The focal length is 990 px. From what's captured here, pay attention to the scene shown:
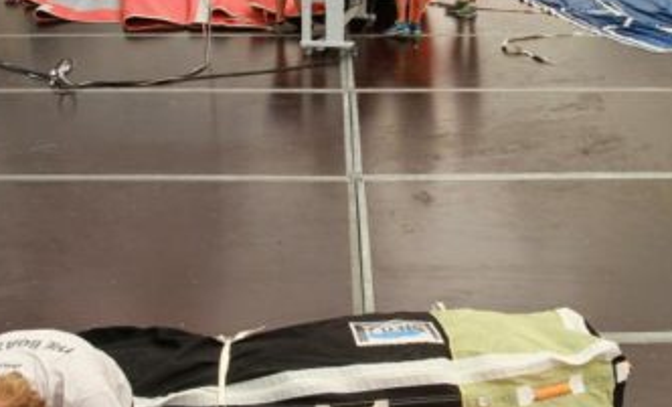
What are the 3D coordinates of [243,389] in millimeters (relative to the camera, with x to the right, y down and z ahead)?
(-288, 582, 3097)

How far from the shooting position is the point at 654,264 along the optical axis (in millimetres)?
4422

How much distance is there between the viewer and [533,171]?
18.3ft

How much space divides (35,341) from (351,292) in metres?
2.06

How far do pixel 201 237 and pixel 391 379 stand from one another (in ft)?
6.14

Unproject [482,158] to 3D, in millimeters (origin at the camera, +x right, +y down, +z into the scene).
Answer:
(859, -261, 5777)

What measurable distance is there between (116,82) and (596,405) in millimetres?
5090

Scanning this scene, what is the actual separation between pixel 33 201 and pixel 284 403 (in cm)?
263

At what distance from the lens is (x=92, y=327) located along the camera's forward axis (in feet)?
12.7

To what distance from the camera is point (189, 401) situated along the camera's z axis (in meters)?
3.06

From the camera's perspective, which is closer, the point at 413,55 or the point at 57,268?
the point at 57,268

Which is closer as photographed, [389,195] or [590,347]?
[590,347]

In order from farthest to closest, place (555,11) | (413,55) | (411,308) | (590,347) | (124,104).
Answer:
(555,11)
(413,55)
(124,104)
(411,308)
(590,347)

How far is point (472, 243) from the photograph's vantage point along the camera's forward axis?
15.2ft

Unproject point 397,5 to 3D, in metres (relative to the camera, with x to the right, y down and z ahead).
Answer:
(0.56, -1.81, 9.01)

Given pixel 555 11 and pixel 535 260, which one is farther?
pixel 555 11

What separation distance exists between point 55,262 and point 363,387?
196 cm

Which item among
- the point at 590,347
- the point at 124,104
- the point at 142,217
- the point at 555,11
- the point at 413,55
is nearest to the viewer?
the point at 590,347

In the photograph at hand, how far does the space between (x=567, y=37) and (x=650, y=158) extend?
332 cm

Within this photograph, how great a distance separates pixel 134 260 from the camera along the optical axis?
447cm

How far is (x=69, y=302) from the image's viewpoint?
4106mm

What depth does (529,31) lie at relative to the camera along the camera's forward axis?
9.01 metres

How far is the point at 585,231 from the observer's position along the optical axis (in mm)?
4765
